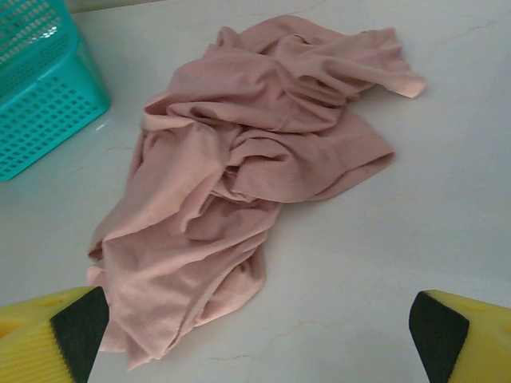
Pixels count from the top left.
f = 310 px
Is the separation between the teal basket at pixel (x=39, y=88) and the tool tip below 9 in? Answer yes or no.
no
